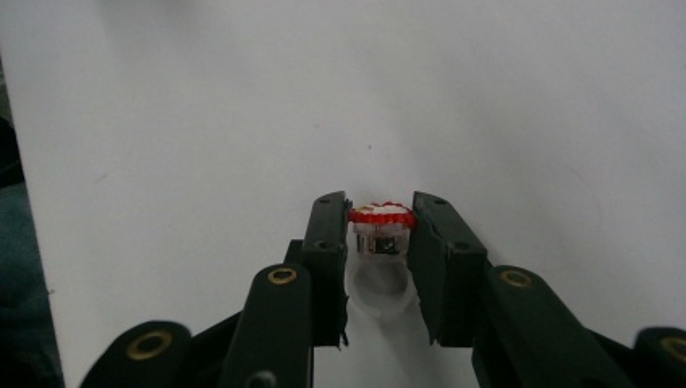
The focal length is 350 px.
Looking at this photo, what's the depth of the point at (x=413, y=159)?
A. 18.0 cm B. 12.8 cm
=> B
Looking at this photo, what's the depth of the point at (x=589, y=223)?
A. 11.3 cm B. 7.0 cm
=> A
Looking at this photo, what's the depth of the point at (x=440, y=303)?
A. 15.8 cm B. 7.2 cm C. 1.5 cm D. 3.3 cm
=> B
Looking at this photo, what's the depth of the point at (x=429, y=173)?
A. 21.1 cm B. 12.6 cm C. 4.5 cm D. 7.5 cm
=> B
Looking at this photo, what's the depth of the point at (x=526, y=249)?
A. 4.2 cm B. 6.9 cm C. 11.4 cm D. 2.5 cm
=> C
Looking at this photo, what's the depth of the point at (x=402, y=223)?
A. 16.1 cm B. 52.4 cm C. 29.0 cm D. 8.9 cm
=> D
